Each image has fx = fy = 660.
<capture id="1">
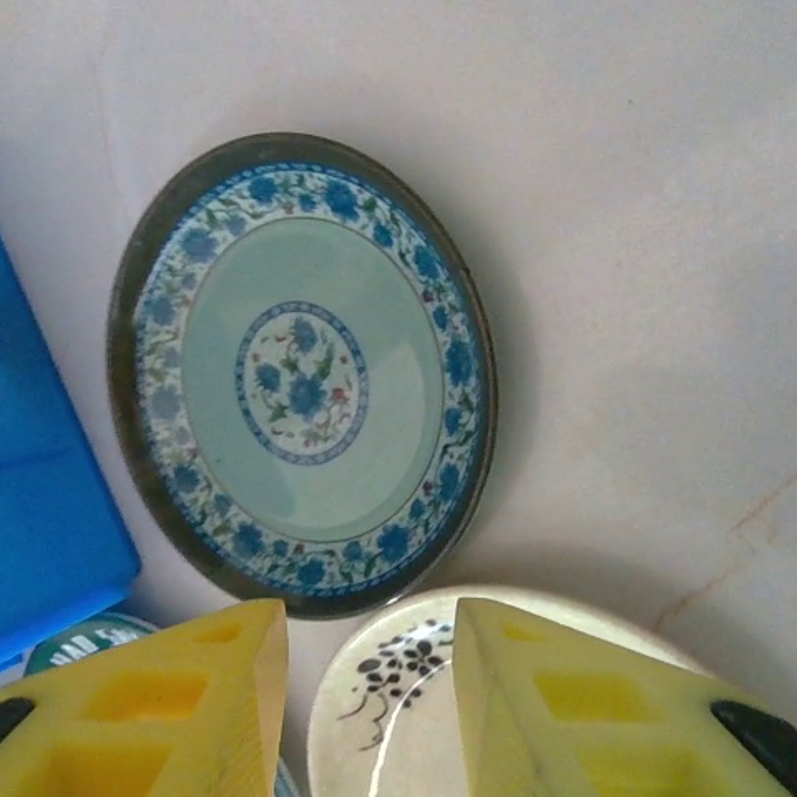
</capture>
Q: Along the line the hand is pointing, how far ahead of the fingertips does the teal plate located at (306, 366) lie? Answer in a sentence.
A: The along-axis distance from the fingertips to the teal plate located at (306, 366) works out to 5.0 in.
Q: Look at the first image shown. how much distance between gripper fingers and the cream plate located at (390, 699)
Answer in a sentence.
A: The gap between the jaw tips and the cream plate located at (390, 699) is about 5.3 in.
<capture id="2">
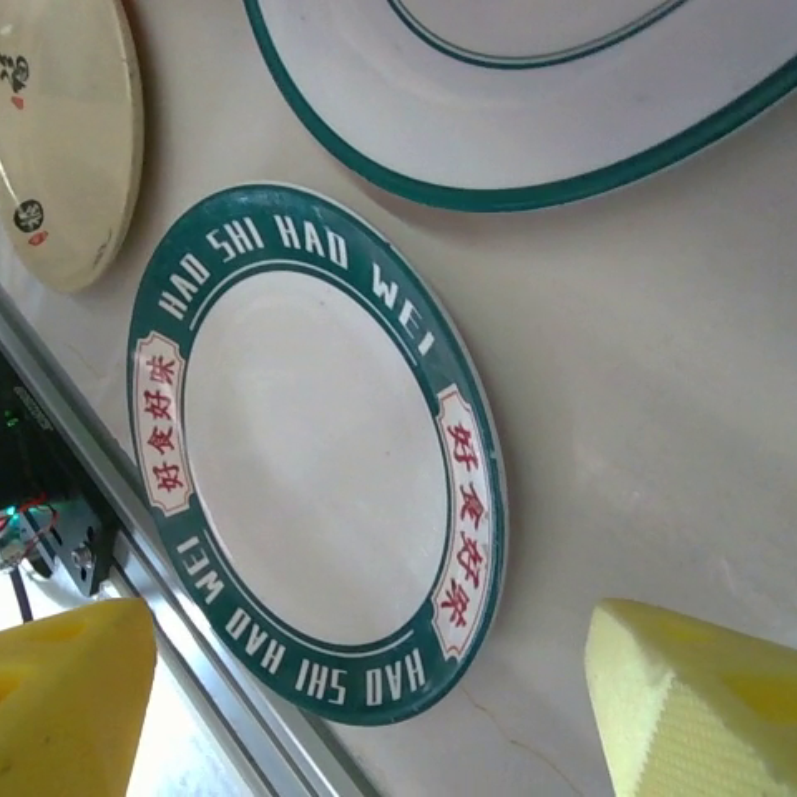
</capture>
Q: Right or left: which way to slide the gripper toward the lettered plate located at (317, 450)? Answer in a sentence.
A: Relative to the gripper, the lettered plate located at (317, 450) is on the left.
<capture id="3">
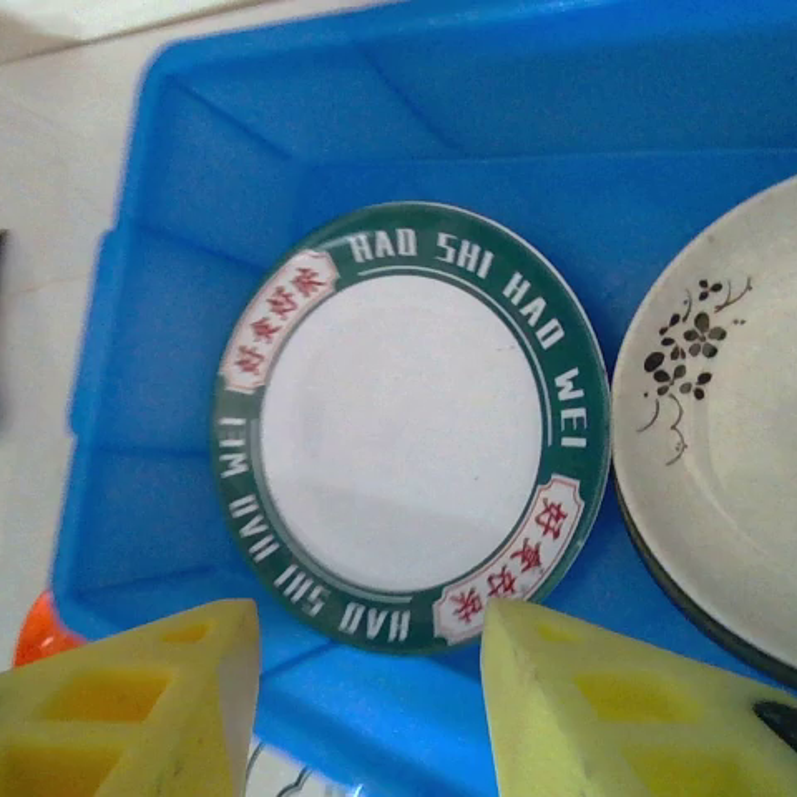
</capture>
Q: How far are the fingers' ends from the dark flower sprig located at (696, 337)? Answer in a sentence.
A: The dark flower sprig located at (696, 337) lies roughly 6.8 in from the fingertips.
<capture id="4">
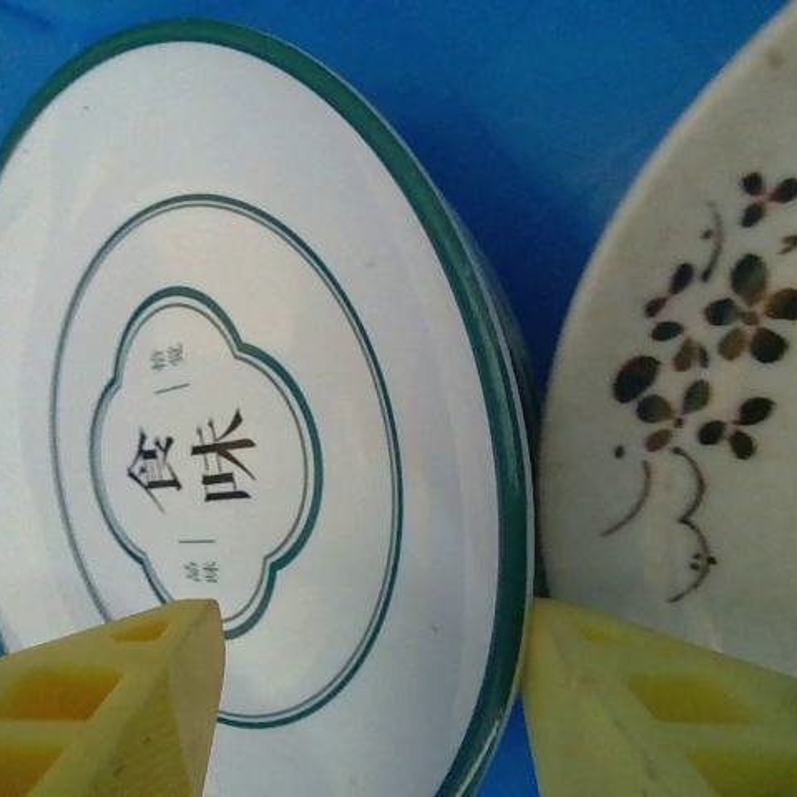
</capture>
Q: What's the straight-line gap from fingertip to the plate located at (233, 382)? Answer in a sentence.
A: The straight-line distance between the gripper tips and the plate located at (233, 382) is 2.4 in.
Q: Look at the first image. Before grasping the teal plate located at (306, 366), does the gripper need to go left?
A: yes
